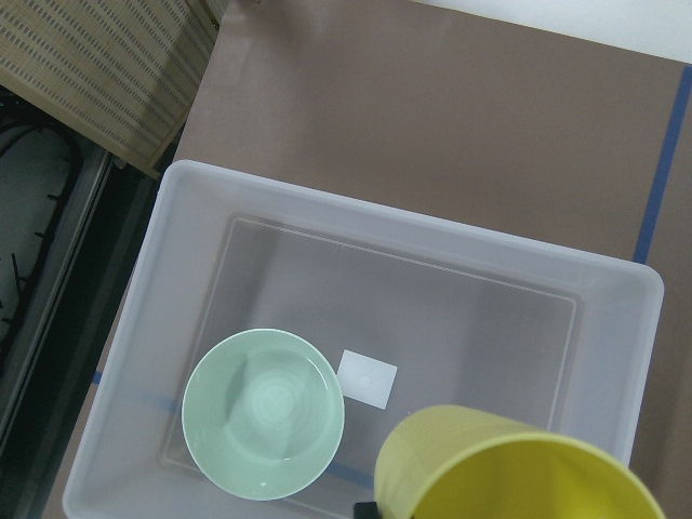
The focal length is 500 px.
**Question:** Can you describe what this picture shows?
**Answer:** A clear plastic bin on a brown surface has a pale green bowl and a small white square in it, with a yellow cup held over its near edge.

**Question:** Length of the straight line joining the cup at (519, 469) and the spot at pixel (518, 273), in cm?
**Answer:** 20.9 centimeters

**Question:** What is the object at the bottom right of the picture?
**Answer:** a yellow cup

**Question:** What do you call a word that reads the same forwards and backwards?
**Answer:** a palindrome

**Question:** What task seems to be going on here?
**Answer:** moving a cup into or out of a bin

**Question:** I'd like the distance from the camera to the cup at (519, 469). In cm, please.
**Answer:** 20.1 centimeters

